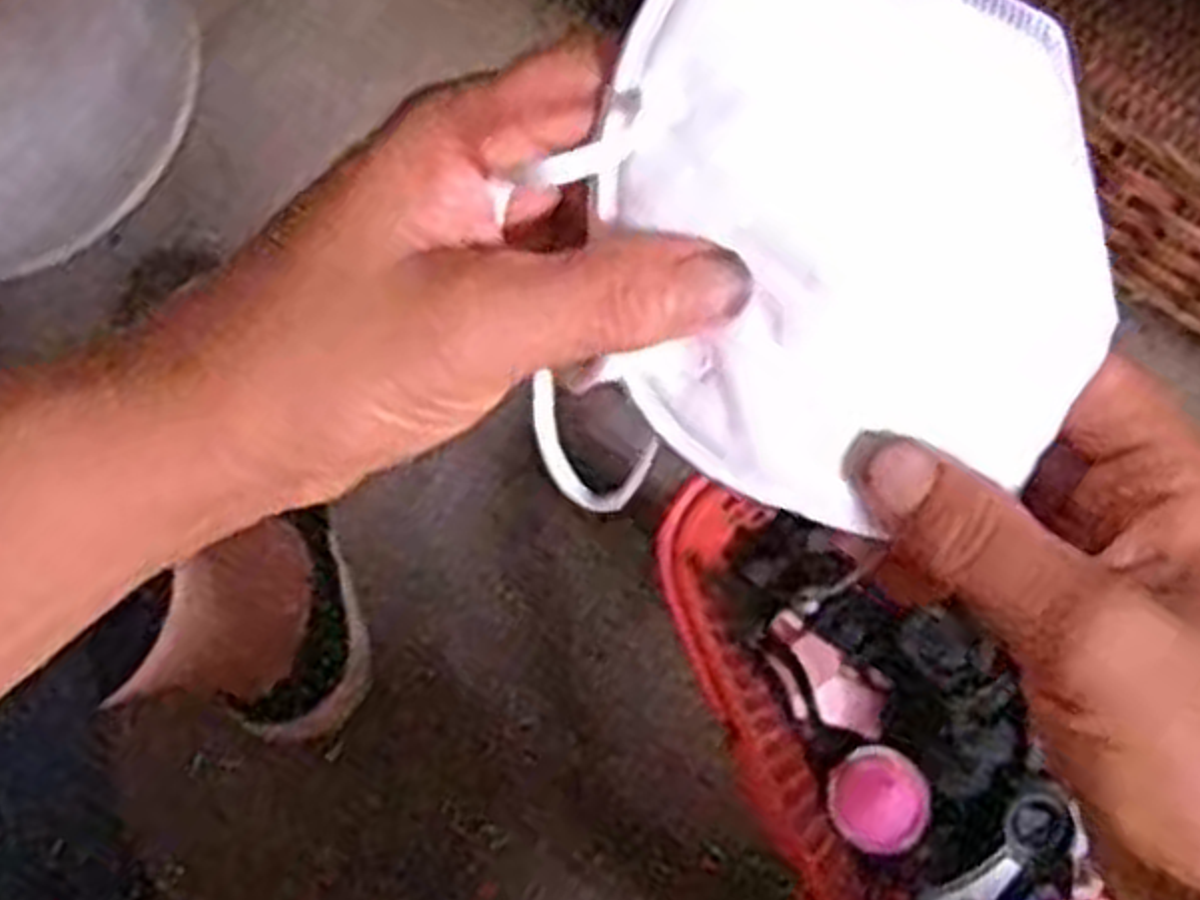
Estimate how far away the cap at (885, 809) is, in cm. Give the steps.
Edges: (878, 746), (878, 858)
Real span ≈ 5.5 cm
Span in pixels = 858 - 746 = 112 px
Focal length ≈ 1450 px
Depth = focal length * real span / span in pixels = 1450 * 5.5 / 112 = 71.2 cm
